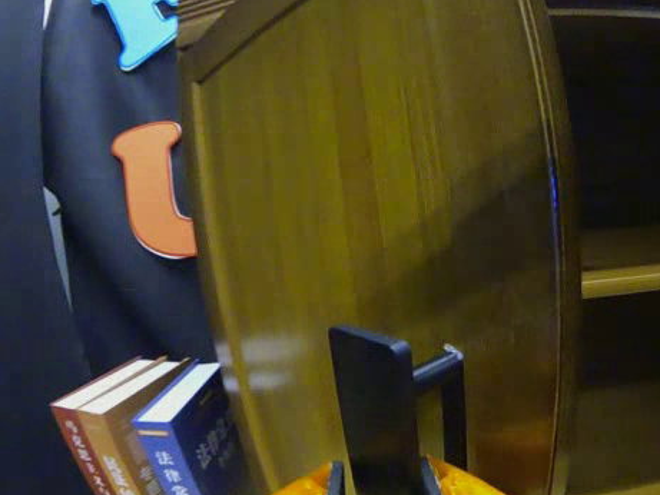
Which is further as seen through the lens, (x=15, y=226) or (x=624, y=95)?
(x=15, y=226)

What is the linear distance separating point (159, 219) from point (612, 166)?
0.754 m

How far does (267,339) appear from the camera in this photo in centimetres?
27.8

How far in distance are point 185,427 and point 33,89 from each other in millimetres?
761

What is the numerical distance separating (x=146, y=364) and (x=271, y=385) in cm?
29.5

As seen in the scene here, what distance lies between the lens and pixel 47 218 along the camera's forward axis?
2.471ft

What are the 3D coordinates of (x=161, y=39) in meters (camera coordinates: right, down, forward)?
(-0.340, -0.457, 0.766)

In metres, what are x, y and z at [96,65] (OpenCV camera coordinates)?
(-0.485, -0.419, 0.778)

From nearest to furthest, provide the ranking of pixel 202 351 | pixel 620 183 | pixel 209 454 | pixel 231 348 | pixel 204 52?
pixel 204 52, pixel 231 348, pixel 209 454, pixel 620 183, pixel 202 351

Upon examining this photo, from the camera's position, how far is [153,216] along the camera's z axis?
0.816 meters

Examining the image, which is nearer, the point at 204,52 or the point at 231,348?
the point at 204,52

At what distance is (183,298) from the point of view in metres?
0.842

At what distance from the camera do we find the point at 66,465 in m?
0.703

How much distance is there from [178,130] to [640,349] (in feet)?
2.932

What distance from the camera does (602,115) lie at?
49.3 cm

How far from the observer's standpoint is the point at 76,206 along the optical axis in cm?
80.1

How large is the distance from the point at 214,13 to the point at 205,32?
21 mm

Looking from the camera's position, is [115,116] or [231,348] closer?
[231,348]

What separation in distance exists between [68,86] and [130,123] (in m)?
0.180

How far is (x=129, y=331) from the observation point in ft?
2.849

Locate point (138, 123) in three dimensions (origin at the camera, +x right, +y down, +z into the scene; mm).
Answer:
(-373, -268, 797)

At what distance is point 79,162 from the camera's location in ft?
2.582

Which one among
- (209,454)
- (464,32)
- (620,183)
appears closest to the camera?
(464,32)
